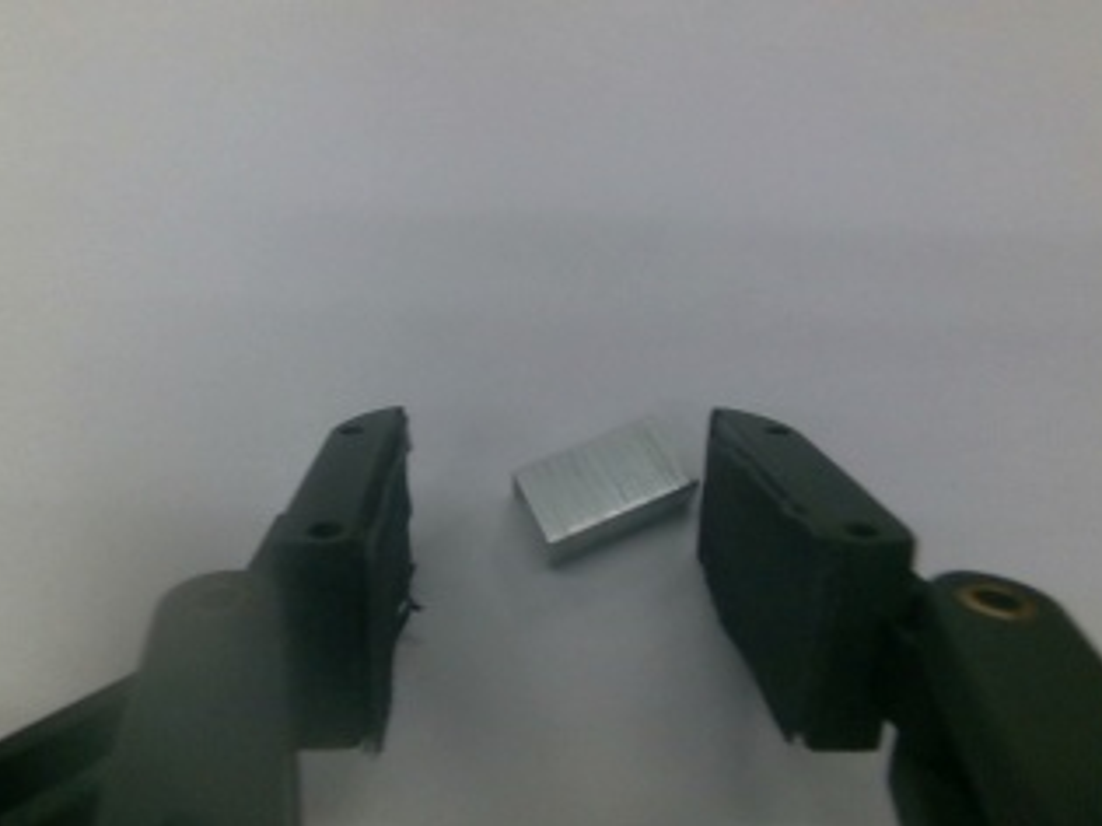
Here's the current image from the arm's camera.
Q: Where along the depth axis is the silver staple block, counting from the camera?
[A] 4 inches
[B] 9 inches
A: [A] 4 inches
Q: The silver staple block length?
A: 1 inch
Q: Let me know whether the silver staple block exceeds 1 inch in width.
[A] Yes
[B] No
A: [B] No
